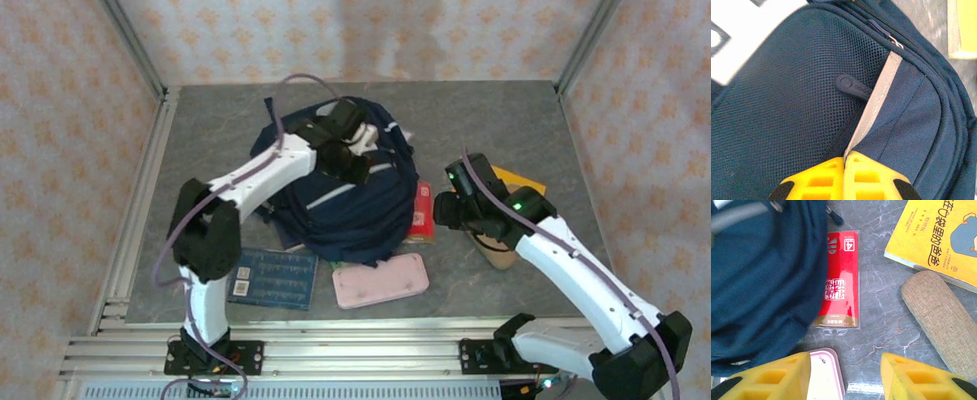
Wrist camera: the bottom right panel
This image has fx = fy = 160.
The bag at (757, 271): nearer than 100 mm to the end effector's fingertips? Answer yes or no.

no

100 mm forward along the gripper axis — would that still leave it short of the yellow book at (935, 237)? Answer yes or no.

yes

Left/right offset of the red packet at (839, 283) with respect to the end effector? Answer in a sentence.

In the left-right direction, the red packet at (839, 283) is displaced from the claw by 11 mm to the left.

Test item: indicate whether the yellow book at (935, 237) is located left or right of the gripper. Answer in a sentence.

The side of the gripper that the yellow book at (935, 237) is on is the right.

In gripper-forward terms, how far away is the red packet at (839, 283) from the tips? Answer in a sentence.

Only counting the approach direction, the red packet at (839, 283) is forward of the fingertip plane by 188 mm.

